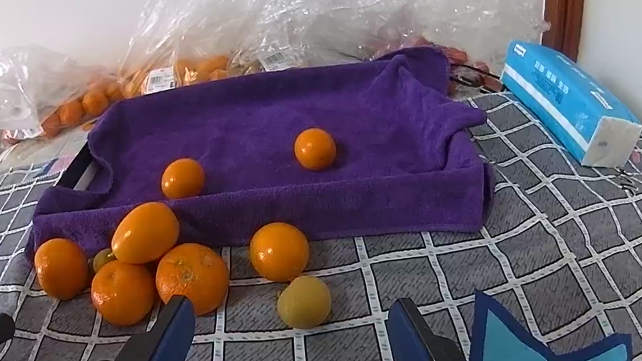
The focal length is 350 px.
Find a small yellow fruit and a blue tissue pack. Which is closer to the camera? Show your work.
Small yellow fruit: pixel (304, 306), depth ≈ 16.8 cm
Blue tissue pack: pixel (579, 111), depth ≈ 21.9 cm
Compare the depths: 16.8 < 21.9
Answer: small yellow fruit
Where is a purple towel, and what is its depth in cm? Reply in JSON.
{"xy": [392, 138], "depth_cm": 29.0}
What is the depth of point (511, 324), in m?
0.153
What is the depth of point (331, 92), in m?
0.355
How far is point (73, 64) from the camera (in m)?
0.401
